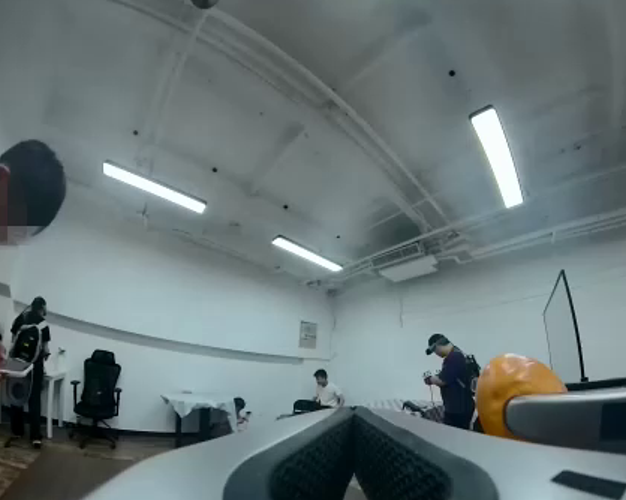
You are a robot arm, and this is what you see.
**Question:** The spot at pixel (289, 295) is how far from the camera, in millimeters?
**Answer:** 4959 millimeters

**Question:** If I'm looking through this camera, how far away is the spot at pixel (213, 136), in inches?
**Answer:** 106.4 inches

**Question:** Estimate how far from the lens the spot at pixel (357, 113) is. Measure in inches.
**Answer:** 86.7 inches

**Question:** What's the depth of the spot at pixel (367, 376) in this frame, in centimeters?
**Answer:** 404.4 centimeters

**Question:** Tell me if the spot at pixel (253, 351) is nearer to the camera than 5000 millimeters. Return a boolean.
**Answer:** true

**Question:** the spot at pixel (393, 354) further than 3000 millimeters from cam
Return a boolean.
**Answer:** true

